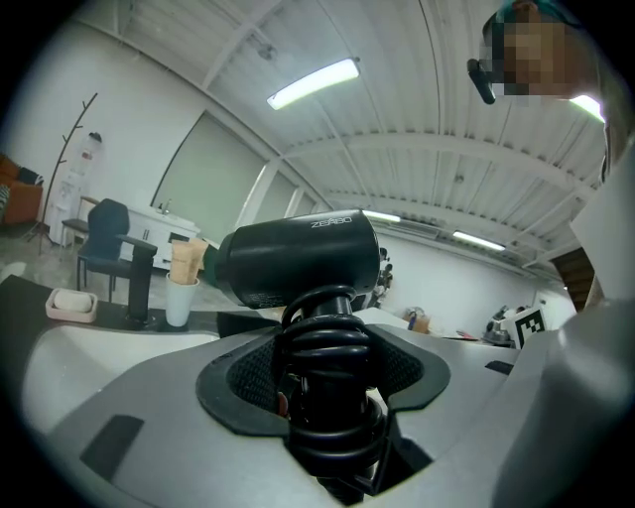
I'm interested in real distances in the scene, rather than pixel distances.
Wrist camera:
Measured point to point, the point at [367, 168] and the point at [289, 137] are 1.6 metres apart.
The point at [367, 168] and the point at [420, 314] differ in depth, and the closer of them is the point at [367, 168].
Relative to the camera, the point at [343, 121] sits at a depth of 1.7 metres.
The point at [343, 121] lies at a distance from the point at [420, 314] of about 4.4 metres.
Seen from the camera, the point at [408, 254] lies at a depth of 4.0 metres.
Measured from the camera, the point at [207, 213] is 2.2 metres away.
